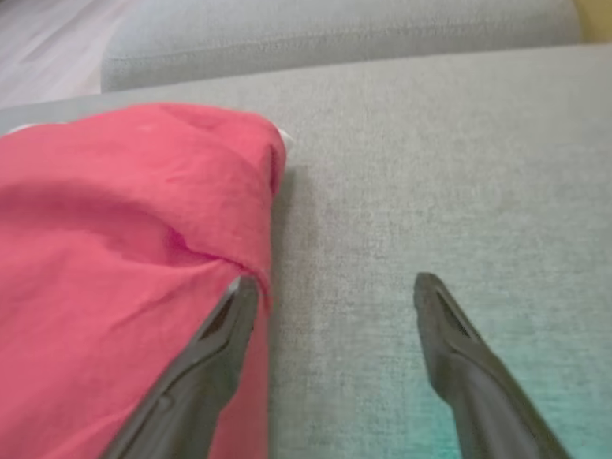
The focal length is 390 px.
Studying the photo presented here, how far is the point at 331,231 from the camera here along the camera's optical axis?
0.152 metres

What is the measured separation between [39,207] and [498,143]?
0.181 m

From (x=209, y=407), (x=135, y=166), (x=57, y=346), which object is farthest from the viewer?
(x=135, y=166)

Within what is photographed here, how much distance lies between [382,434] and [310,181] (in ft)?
0.357

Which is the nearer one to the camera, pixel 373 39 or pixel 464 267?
pixel 464 267

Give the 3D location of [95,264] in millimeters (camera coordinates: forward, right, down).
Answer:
(112, -59, 10)

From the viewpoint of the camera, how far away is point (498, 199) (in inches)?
5.94

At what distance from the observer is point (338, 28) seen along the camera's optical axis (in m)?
0.410

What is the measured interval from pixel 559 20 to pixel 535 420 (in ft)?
1.511

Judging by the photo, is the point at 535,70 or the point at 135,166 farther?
the point at 535,70

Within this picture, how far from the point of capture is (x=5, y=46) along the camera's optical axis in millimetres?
1704

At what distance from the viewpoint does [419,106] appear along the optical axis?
20.9cm

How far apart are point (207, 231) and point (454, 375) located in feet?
0.246

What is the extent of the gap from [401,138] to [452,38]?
26.9cm

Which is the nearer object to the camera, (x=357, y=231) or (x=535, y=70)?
(x=357, y=231)

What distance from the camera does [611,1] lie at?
1.305 feet

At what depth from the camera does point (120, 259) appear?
11.3 centimetres

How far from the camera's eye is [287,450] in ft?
0.334

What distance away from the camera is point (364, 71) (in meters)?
0.249

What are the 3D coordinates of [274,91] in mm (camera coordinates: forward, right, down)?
(244, -19, -83)

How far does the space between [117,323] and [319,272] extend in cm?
6.6

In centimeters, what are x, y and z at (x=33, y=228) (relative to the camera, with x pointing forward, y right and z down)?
(12.2, -8.3, 0.0)

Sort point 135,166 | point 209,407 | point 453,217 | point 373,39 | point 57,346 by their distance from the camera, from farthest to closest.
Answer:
1. point 373,39
2. point 453,217
3. point 135,166
4. point 57,346
5. point 209,407
